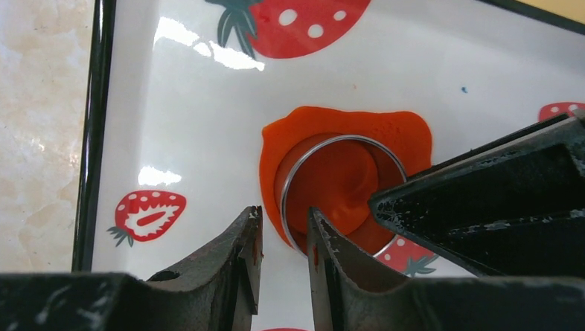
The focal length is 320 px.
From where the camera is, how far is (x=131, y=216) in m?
0.179

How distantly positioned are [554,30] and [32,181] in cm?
31.7

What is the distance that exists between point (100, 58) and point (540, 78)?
25.9 cm

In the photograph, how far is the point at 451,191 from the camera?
12.2 cm

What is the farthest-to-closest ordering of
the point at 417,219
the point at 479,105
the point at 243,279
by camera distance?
1. the point at 479,105
2. the point at 417,219
3. the point at 243,279

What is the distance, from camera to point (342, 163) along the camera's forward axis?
0.191 m

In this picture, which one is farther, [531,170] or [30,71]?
[30,71]

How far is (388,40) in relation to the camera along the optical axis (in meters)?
0.183

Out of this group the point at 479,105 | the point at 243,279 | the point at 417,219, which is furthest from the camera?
the point at 479,105

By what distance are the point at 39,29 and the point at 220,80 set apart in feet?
0.292

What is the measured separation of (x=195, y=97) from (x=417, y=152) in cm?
13.6

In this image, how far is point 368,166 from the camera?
0.196 m

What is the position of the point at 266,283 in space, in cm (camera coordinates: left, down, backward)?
(1.7, 7.5, -20.3)

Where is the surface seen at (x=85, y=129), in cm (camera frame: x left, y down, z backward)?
(10.8, -1.9, -16.6)

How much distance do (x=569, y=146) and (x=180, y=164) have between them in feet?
0.542

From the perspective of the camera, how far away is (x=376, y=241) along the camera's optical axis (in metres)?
0.195

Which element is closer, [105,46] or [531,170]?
[531,170]

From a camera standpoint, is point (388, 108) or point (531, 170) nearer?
point (531, 170)

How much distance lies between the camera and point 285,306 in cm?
20.9

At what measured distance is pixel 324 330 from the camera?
0.281 feet

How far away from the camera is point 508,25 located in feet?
0.637

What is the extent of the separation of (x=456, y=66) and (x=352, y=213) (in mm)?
108

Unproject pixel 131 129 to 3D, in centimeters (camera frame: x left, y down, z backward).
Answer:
(8.5, -1.9, -17.0)
